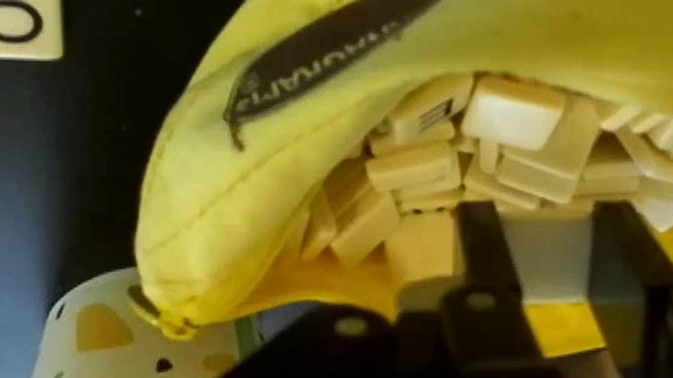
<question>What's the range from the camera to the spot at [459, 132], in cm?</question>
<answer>20.1cm</answer>
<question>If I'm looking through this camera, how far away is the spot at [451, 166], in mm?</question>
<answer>201mm</answer>
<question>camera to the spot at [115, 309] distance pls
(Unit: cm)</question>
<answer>23.8cm</answer>
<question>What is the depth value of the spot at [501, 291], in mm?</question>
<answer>129mm</answer>
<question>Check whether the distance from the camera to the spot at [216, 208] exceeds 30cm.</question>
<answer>nope</answer>
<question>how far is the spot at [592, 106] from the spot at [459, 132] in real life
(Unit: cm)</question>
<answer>3.0cm</answer>
